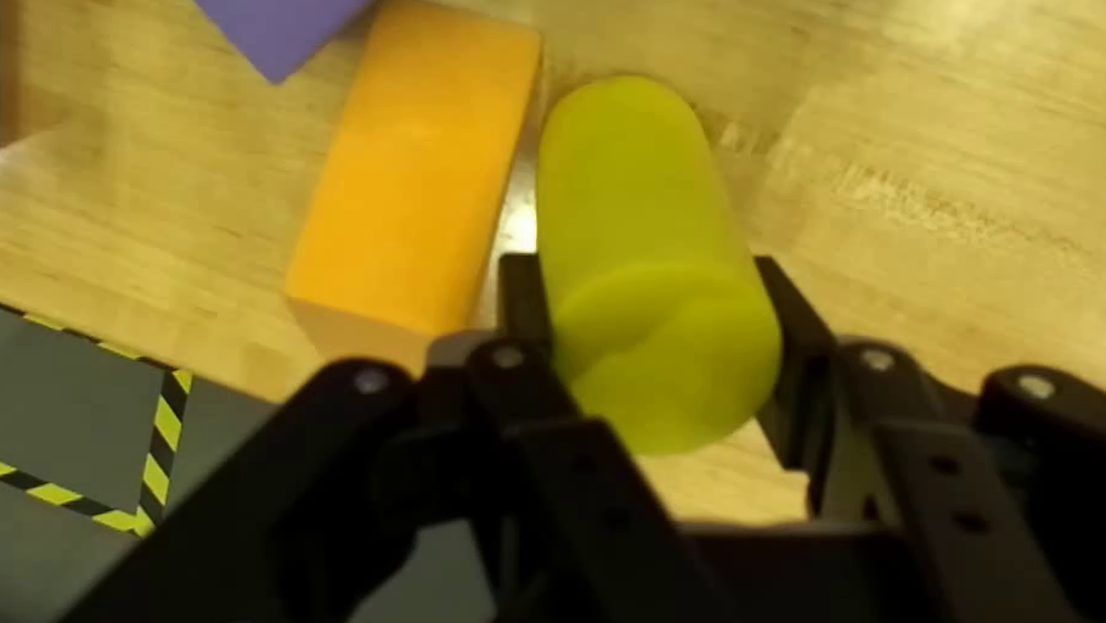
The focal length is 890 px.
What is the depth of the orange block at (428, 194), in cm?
17.5
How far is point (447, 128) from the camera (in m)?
0.18
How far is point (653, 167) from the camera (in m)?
0.16
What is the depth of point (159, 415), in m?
1.56
